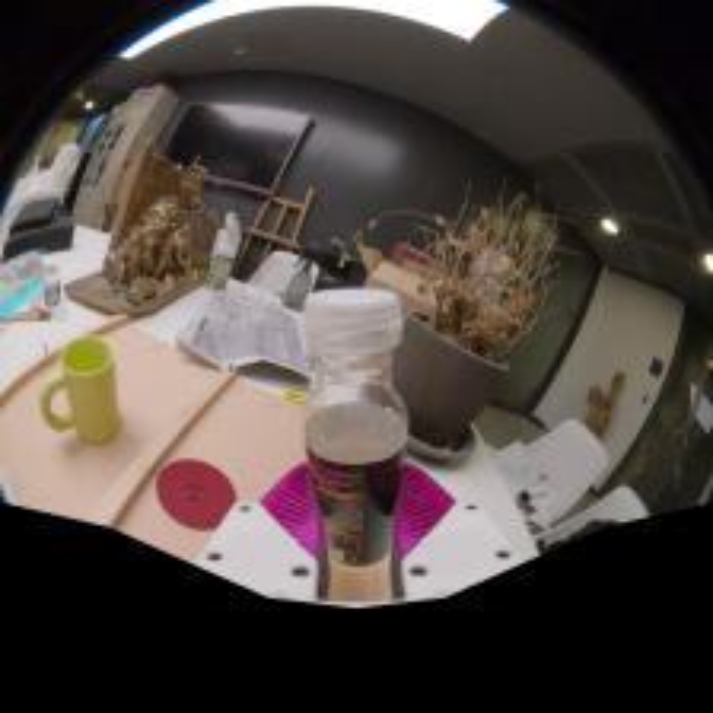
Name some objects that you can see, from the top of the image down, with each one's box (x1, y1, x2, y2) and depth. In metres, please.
brown sculpture: [67, 146, 220, 315]; 0.525 m
wooden easel: [232, 188, 315, 277]; 2.115 m
white chair: [248, 251, 318, 296]; 1.702 m
spray bottle: [283, 251, 312, 312]; 0.890 m
cardboard box: [363, 261, 433, 315]; 0.781 m
newspaper: [175, 280, 312, 379]; 0.620 m
white chair: [525, 420, 608, 522]; 0.904 m
red round coaster: [156, 458, 236, 532]; 0.222 m

